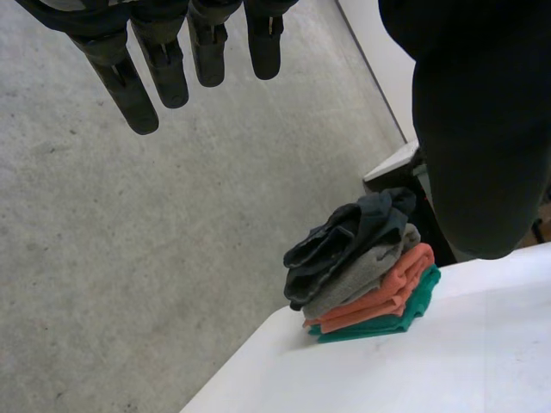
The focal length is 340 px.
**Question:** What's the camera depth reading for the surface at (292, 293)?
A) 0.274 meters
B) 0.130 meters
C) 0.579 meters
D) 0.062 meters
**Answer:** C

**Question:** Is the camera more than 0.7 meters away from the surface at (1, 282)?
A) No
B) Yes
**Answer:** A

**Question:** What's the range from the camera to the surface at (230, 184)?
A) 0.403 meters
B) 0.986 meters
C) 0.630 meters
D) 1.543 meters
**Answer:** B

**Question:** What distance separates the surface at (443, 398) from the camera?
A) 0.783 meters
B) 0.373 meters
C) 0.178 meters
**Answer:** B

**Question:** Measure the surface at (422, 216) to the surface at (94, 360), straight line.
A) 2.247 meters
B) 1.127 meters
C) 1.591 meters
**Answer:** C

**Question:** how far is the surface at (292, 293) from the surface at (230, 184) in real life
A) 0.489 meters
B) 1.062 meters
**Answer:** A

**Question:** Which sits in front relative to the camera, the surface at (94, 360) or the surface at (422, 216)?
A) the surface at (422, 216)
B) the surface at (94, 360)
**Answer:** B

